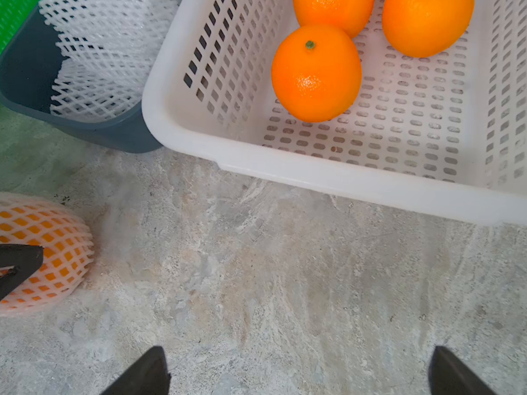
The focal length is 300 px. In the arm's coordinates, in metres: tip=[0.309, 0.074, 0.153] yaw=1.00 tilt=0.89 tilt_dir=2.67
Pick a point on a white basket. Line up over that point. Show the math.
White basket: pixel (489, 133)
Spot straight below the gripper: (316, 344)
Offset right in the image ≈ 0.144 m
Offset up in the image ≈ 0.146 m
Image right, in the arm's axes = (cos(yaw), sin(yaw)) = (cos(1.00), sin(1.00)) = (0.540, 0.841)
Image up, in the arm's axes = (-sin(yaw), cos(yaw)) = (-0.841, 0.540)
Move = offset right × image right + offset up × image up = 0.144 × (0.540, 0.841) + 0.146 × (-0.841, 0.540) = (-0.045, 0.200) m
New position = tip + move = (0.309, 0.074) + (-0.045, 0.200) = (0.264, 0.274) m
Distance to move = √((-0.045)² + 0.200²) = 0.205 m
Lined up before the move (within 0.02 m)? 0.205 ≥ 0.02, so no
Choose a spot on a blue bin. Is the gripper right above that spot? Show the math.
Blue bin: pixel (29, 60)
Spot straight below the gripper: (316, 344)
Offset right in the image ≈ -0.266 m
Offset up in the image ≈ 0.225 m
Image right, in the arm's axes = (cos(yaw), sin(yaw)) = (cos(1.00), sin(1.00)) = (0.540, 0.841)
Image up, in the arm's axes = (-sin(yaw), cos(yaw)) = (-0.841, 0.540)
Move = offset right × image right + offset up × image up = -0.266 × (0.540, 0.841) + 0.225 × (-0.841, 0.540) = (-0.333, -0.102) m
New position = tip + move = (0.309, 0.074) + (-0.333, -0.102) = (-0.024, -0.028) m
Distance to move = √((-0.333)² + (-0.102)²) = 0.348 m
Lined up (within 0.02 m)? 0.348 ≥ 0.02, so no
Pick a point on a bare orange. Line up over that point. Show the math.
Bare orange: pixel (429, 1)
Spot straight below the gripper: (316, 344)
Offset right in the image ≈ 0.100 m
Offset up in the image ≈ 0.238 m
Image right, in the arm's axes = (cos(yaw), sin(yaw)) = (cos(1.00), sin(1.00)) = (0.540, 0.841)
Image up, in the arm's axes = (-sin(yaw), cos(yaw)) = (-0.841, 0.540)
Move = offset right × image right + offset up × image up = 0.100 × (0.540, 0.841) + 0.238 × (-0.841, 0.540) = (-0.146, 0.213) m
New position = tip + move = (0.309, 0.074) + (-0.146, 0.213) = (0.163, 0.287) m
Distance to move = √((-0.146)² + 0.213²) = 0.258 m
Lined up before the move (within 0.02 m)? 0.258 ≥ 0.02, so no
